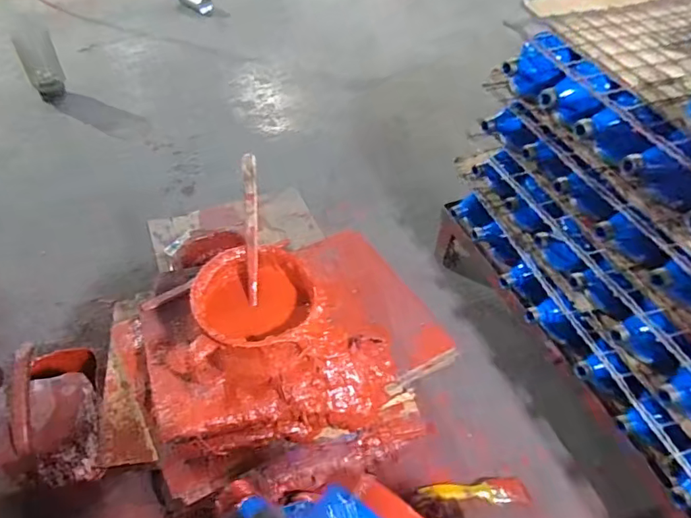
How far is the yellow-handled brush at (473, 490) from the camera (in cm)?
79.4
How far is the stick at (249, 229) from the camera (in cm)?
60.6
